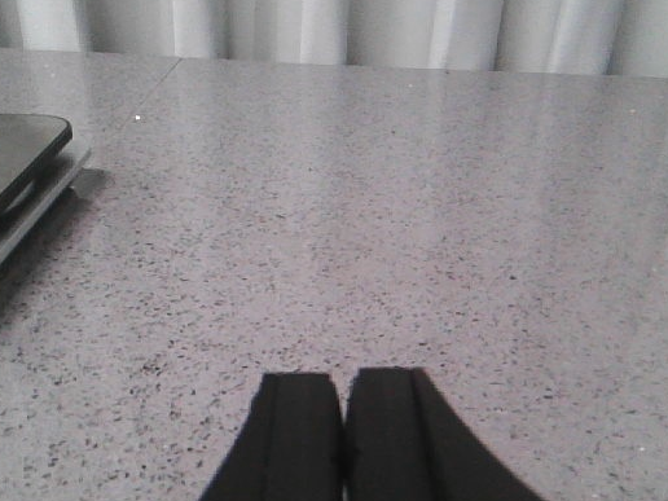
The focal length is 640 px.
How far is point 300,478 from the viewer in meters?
0.08

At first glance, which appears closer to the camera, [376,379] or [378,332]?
[376,379]

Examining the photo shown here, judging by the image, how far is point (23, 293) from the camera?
27.6 cm

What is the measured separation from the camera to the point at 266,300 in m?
0.28

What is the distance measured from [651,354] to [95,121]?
397 mm

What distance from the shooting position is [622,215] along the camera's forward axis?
0.37 m

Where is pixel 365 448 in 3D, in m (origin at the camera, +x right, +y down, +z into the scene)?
(0.004, 0.027, 0.088)

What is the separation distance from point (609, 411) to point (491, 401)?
0.04 meters

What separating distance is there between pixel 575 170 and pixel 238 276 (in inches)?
10.07

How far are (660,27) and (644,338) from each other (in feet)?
1.72

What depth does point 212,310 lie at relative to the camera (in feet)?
0.89

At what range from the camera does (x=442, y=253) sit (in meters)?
0.32

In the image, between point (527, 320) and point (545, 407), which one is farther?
point (527, 320)

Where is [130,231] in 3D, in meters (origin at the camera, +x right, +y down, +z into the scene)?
(-0.105, -0.010, 0.329)

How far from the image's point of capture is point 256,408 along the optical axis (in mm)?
97

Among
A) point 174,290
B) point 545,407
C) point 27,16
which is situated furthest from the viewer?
point 27,16

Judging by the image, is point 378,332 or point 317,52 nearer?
point 378,332

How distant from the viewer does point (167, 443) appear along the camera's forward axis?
20.6cm

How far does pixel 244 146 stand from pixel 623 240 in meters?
0.25

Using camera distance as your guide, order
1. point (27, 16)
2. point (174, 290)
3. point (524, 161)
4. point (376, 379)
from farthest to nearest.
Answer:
point (27, 16)
point (524, 161)
point (174, 290)
point (376, 379)

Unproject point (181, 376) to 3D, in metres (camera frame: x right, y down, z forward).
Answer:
(-0.056, 0.046, 0.234)

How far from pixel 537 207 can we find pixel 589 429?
0.593 feet

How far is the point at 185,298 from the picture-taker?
0.28m
